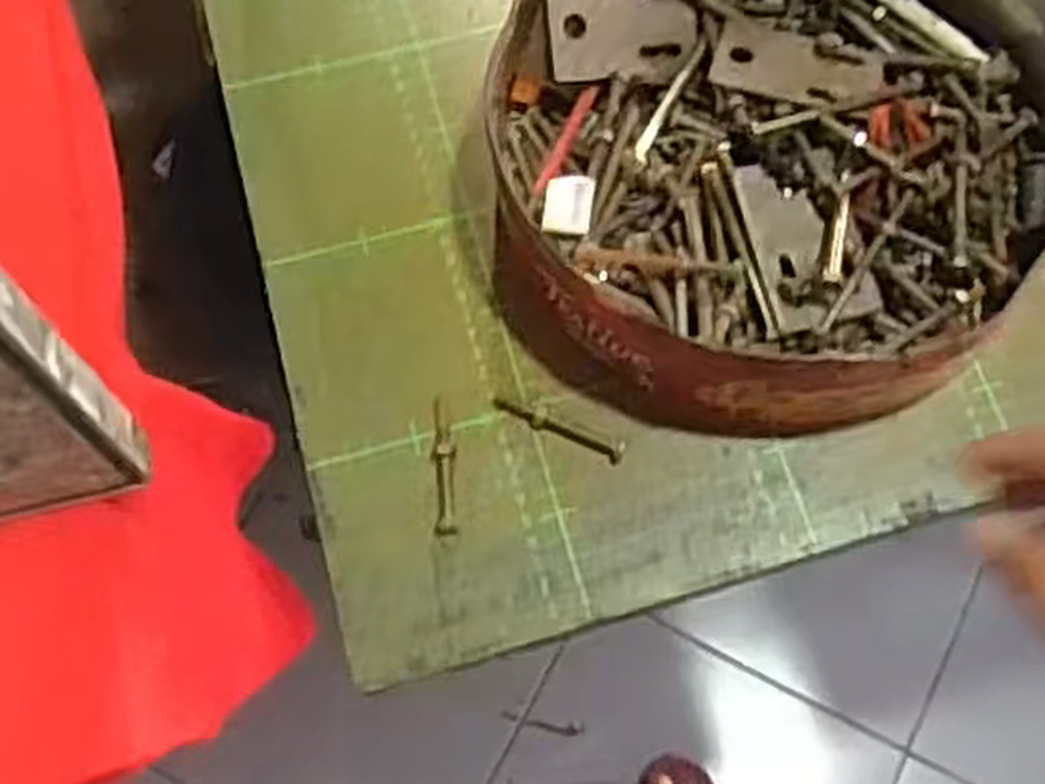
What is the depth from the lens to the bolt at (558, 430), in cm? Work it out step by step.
Edges: (492, 398), (623, 457)
True size across the view: about 6.3 cm
Apparent size = sqrt((623 - 492)^2 + (457 - 398)^2) = 144 px
Focal length: about 1220 px
Depth = focal length * true size / apparent size = 1220 * 6.3 / 144 = 53.4 cm
